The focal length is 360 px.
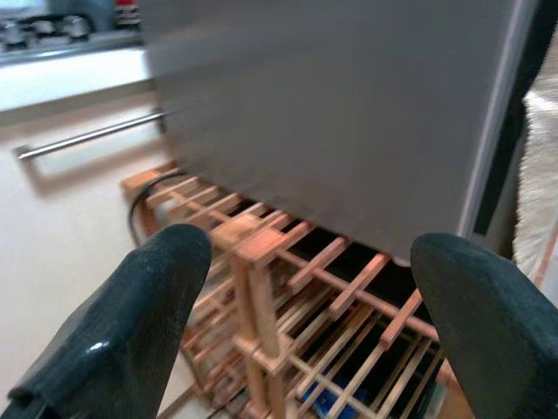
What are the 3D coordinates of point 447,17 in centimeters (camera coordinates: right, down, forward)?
(9.6, -11.3, 20.3)

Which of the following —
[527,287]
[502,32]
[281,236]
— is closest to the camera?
[527,287]

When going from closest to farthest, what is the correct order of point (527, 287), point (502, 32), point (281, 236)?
point (527, 287)
point (502, 32)
point (281, 236)

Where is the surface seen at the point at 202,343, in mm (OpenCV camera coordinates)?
(-151, 248, 671)

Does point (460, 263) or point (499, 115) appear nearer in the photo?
point (460, 263)

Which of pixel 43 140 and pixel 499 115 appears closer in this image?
pixel 499 115

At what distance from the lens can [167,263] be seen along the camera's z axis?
0.244 feet

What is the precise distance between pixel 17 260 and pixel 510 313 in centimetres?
53.1

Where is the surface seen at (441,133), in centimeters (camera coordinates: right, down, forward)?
(10.6, -5.2, 23.5)

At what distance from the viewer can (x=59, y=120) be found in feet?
1.401

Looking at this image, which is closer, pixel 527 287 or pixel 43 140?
pixel 527 287

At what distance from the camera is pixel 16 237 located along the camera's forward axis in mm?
431

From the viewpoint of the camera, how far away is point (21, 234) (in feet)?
1.422

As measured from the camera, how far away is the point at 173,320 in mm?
75

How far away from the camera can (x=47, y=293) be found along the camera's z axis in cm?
48.0

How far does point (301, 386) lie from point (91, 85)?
0.446m

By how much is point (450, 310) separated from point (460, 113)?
0.582ft

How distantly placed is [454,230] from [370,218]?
2.87 inches

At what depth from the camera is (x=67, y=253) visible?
0.483 metres

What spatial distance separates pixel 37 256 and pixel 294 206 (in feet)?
1.130

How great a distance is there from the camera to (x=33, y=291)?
0.466m

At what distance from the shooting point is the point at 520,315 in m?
0.062
